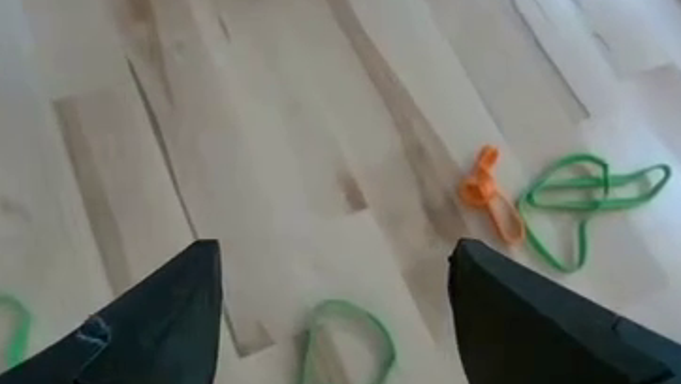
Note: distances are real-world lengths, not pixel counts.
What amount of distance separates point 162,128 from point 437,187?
14.6 centimetres

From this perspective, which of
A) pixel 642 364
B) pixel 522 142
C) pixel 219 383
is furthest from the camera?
pixel 522 142

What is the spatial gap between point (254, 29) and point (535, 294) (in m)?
0.28

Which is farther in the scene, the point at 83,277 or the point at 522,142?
the point at 522,142

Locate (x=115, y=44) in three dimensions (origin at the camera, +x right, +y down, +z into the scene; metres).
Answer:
(-0.122, -0.080, 0.318)

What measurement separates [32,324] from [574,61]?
0.33 meters

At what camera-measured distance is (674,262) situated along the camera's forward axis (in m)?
0.34

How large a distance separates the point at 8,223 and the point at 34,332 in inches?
2.12

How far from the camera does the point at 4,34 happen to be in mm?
307

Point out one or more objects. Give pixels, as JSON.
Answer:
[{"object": "green band", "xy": [339, 379]}]

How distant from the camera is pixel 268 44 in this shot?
0.34 meters

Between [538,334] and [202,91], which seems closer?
[538,334]

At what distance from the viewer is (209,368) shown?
3.66 inches

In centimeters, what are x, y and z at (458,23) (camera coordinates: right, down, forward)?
(6.9, -10.0, 36.4)

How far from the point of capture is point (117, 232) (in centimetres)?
28.4

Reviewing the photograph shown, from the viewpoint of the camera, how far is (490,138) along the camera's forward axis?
341 millimetres

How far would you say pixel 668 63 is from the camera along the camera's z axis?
1.253 ft

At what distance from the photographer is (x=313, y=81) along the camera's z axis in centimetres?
33.3
